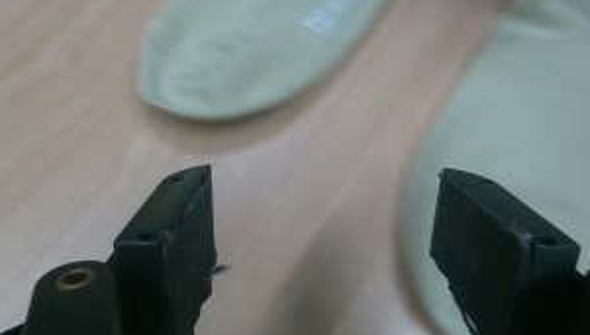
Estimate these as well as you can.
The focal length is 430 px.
depth of pixel <553, 316>
Report lengths in millimetres. A rough figure will do. Format: JSON
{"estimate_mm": 74}

Depth of pixel <547, 300> from the viewer (millimetres)? A rough figure will do. Format: JSON
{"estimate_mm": 74}

From this vantage point, how far off is pixel <22, 59> (millimetres)? A rough figure will do. Format: JSON
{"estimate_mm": 177}

Pixel <171, 100>: more than 80 millimetres from the lens or not? Format: JSON
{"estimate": true}

For this image, determine the depth of pixel <287, 28>. Report lengths in millimetres. A rough figure will do. Format: JSON
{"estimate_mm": 181}

From where this photo was taken, how far away is pixel <245, 55> (millimetres)? A rough figure will do. Format: JSON
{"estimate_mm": 176}

Is it more than 70 millimetres from the camera to pixel <443, 247>? Format: JSON
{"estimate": true}

